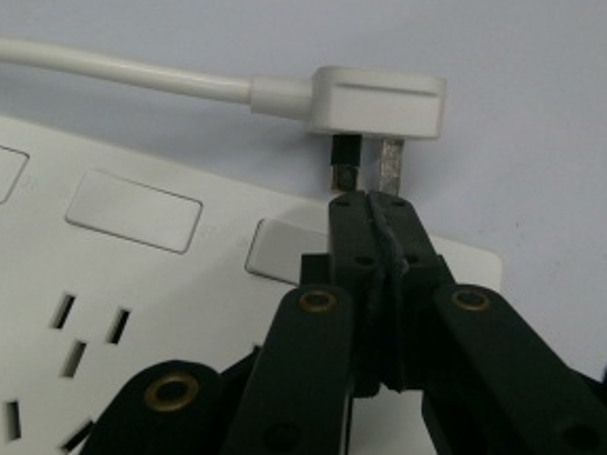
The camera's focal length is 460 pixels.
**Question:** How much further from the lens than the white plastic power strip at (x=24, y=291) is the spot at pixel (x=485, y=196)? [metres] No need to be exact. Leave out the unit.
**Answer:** 0.04

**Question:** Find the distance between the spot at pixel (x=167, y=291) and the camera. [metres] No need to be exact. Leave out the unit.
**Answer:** 0.11

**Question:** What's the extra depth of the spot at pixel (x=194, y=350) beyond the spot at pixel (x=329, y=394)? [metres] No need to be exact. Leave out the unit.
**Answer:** 0.05

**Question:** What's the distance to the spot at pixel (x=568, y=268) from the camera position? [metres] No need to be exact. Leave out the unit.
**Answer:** 0.14

